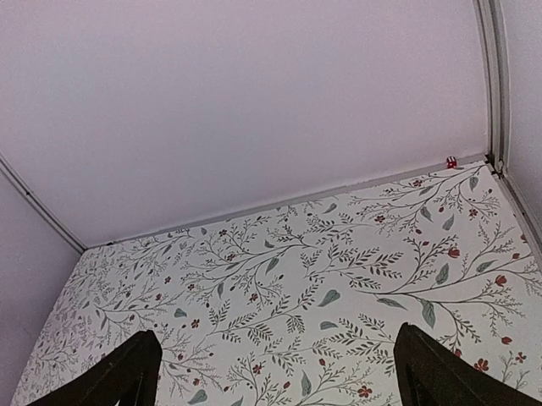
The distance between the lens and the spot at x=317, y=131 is 0.459 m.
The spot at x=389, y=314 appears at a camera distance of 0.304 m.
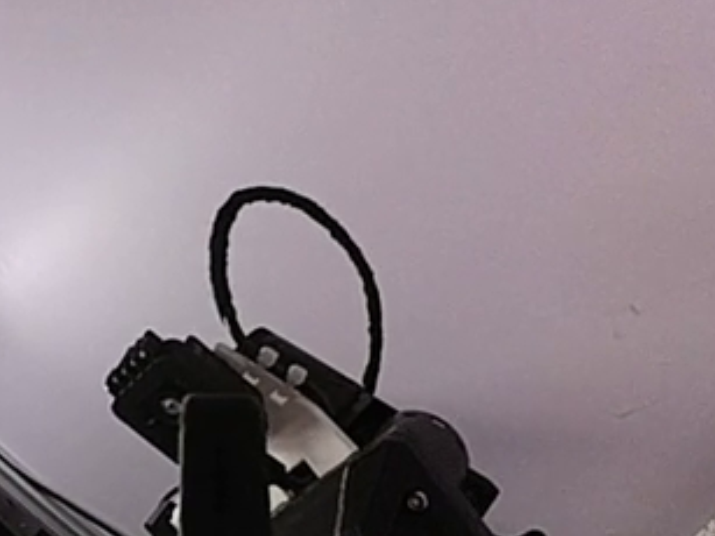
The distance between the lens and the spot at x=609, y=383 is 0.795 m.
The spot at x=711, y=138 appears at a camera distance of 0.755 m.
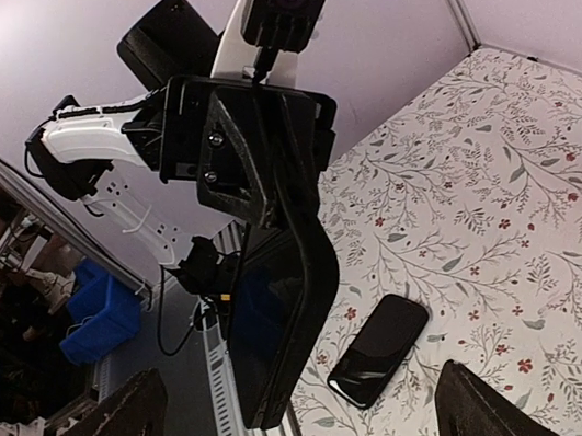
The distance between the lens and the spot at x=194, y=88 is 0.181 m.
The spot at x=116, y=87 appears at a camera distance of 0.647 m.
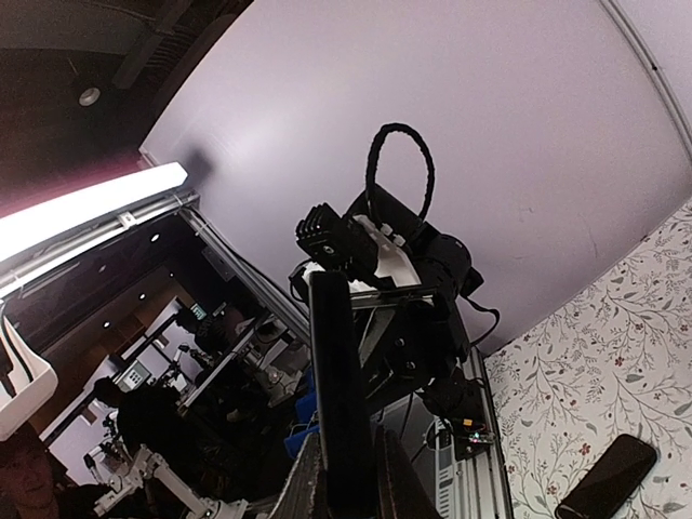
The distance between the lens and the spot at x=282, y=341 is 0.990 m.
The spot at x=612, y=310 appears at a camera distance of 0.573 m.
